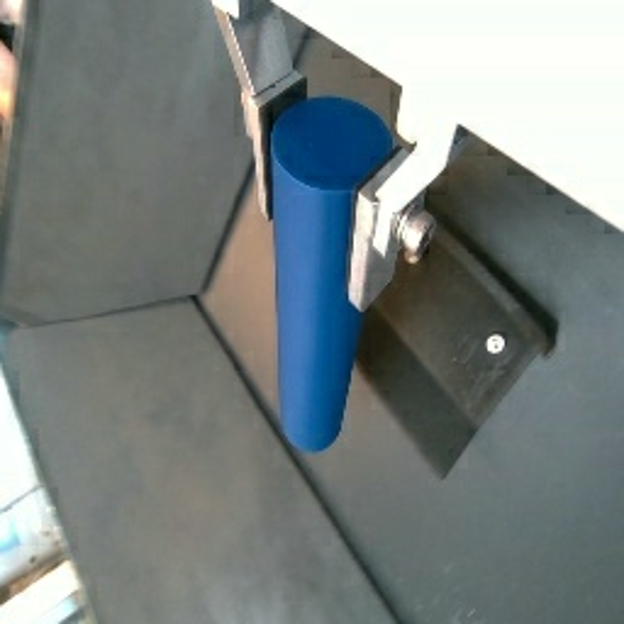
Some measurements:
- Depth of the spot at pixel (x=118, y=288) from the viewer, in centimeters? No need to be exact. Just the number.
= 44
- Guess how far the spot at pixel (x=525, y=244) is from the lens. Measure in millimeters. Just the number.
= 257
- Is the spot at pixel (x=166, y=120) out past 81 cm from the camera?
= no
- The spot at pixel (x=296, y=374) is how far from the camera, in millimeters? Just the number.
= 190
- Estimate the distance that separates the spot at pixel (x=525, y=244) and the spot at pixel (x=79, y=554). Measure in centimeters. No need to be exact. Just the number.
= 43
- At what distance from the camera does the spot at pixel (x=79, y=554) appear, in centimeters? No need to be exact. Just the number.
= 36
